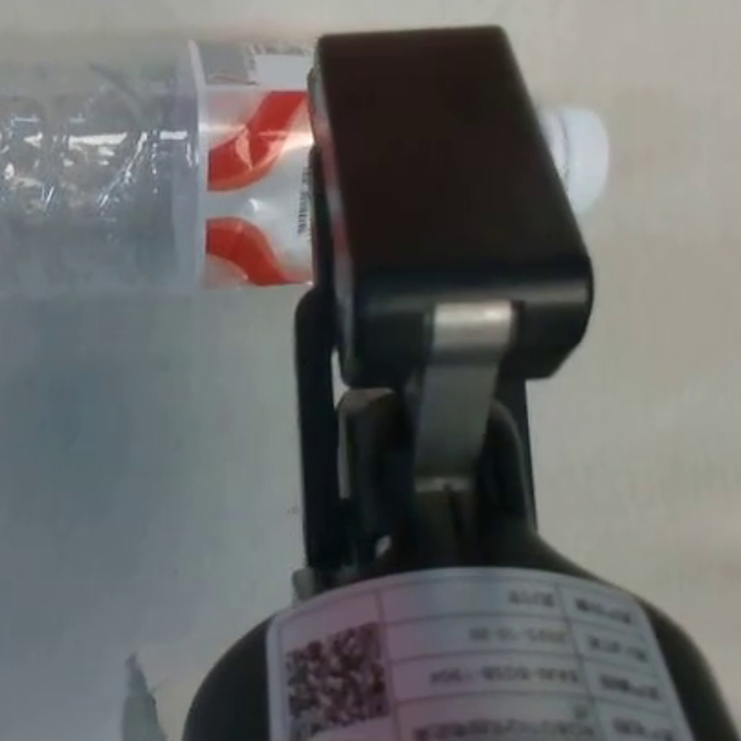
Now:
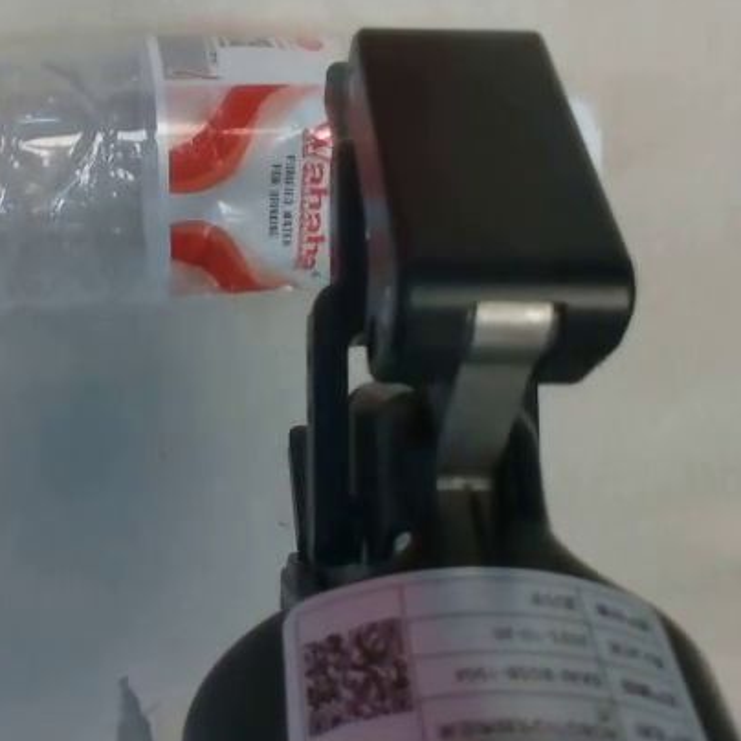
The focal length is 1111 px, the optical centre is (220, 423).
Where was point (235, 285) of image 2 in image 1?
[263, 278]
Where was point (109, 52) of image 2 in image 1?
[146, 55]
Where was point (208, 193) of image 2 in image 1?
[242, 191]
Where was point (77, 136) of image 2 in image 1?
[123, 135]
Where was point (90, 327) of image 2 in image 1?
[117, 316]
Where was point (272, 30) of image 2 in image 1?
[301, 38]
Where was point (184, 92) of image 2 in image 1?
[223, 96]
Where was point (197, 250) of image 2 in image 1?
[229, 245]
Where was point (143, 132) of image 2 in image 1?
[185, 133]
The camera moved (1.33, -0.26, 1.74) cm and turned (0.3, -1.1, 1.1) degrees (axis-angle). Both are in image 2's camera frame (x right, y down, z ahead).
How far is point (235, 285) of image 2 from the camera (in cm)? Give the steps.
In image 1: (263, 278)
Lens distortion: small
Without the rotation = (263, 278) rotated by (-0.3, 1.1, -1.1) degrees = (282, 283)
Shift in x = 282 - 235 = 47 px
Pixels from centre = 282 - 220 = 62 px
Depth = (focal length * move right - pixels from centre * move ahead) / shift = (1111 * 1.33 - 62 * 1.74) / 47 = (1477.63 - 107.88) / 47 = 1369.75 / 47 = 29.1 cm
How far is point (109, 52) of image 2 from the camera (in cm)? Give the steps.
In image 1: (146, 55)
Lens distortion: small
Without the rotation = (146, 55) rotated by (-0.3, 1.1, -1.1) degrees = (161, 63)
Shift in x = 161 - 109 = 52 px
Pixels from centre = 161 - 220 = -59 px
Depth = (focal length * move right - pixels from centre * move ahead) / shift = (1111 * 1.33 - (-59) * 1.74) / 52 = (1477.63 - (-102.66)) / 52 = 1580.29 / 52 = 30.4 cm
